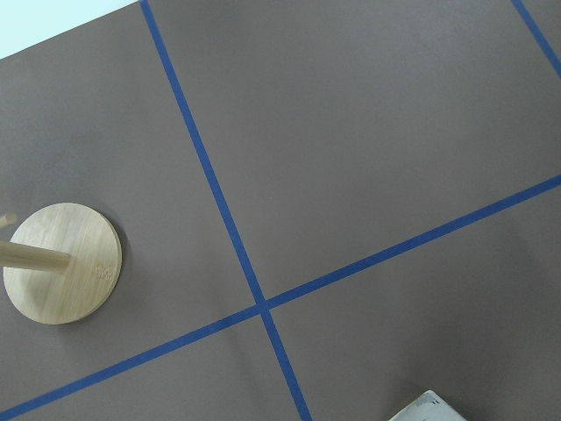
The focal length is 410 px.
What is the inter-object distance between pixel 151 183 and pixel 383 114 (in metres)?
0.267

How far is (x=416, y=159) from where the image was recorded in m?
0.436

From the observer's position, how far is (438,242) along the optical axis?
41.8 cm

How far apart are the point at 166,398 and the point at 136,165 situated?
0.815 ft

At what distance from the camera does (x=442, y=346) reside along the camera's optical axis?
1.307ft

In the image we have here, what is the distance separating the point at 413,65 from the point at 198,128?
251 mm

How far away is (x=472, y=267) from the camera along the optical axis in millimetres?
411

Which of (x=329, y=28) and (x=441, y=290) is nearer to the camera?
(x=441, y=290)

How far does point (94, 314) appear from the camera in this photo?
1.402ft

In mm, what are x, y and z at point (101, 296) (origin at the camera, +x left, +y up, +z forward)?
(185, -85, 419)

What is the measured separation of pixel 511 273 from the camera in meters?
0.407

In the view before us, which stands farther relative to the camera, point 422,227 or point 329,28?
point 329,28

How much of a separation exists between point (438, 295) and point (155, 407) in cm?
30.3

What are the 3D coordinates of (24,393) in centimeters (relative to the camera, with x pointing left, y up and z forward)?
(26.4, -18.5, 41.6)

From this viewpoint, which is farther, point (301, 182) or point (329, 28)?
point (329, 28)

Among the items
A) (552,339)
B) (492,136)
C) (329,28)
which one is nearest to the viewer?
(552,339)

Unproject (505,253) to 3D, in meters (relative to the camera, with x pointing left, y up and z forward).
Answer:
(-0.227, -0.041, 0.411)

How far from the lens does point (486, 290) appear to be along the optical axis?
1.330ft

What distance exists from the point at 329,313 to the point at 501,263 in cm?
18.1

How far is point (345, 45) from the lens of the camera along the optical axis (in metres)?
0.468

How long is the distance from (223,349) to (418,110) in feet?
1.076

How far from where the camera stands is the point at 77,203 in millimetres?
453

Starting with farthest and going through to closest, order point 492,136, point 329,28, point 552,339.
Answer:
point 329,28 > point 492,136 > point 552,339
